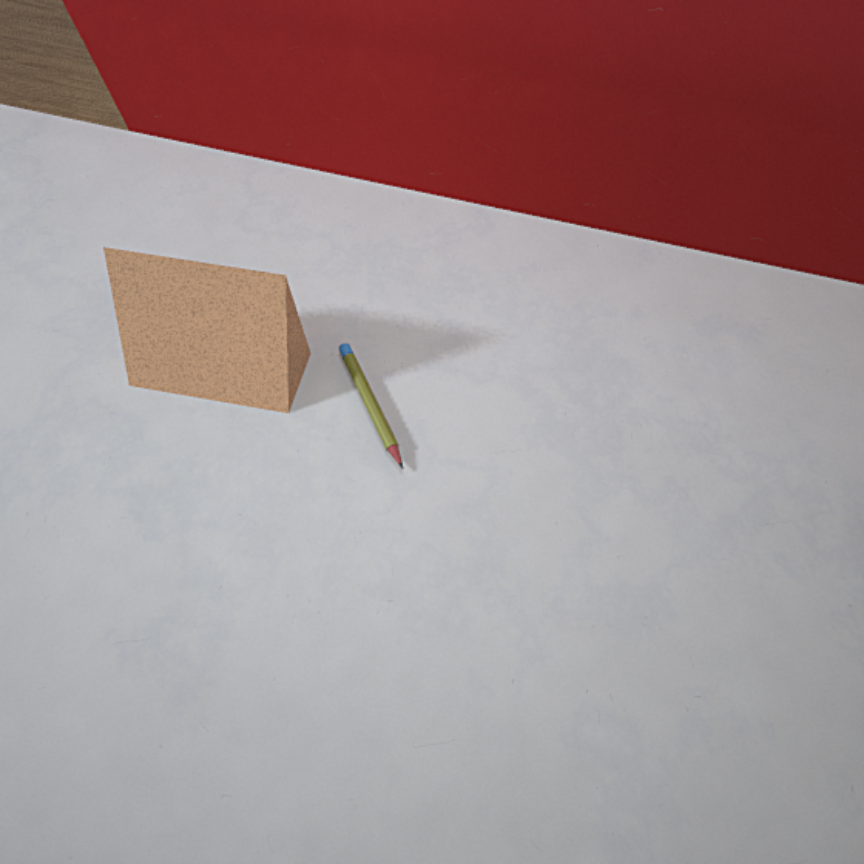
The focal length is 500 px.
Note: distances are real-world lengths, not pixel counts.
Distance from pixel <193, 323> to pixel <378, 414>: 153mm
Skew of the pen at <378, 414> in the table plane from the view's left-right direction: 65 degrees
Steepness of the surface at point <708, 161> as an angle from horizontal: 90 degrees
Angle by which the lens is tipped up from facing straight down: 28 degrees
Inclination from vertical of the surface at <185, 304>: 34 degrees
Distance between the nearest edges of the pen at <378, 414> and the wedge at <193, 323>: 24mm
